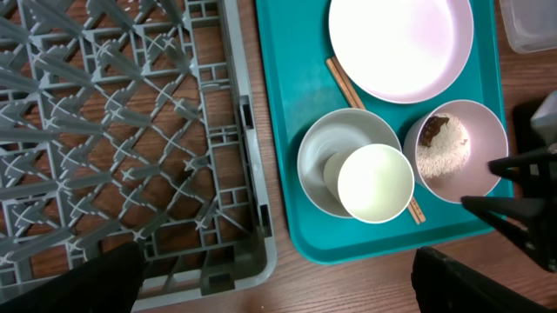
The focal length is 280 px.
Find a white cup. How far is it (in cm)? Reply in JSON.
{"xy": [374, 182], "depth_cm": 27.1}
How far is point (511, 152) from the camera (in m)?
0.387
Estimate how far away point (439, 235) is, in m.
0.366
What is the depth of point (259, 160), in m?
0.242
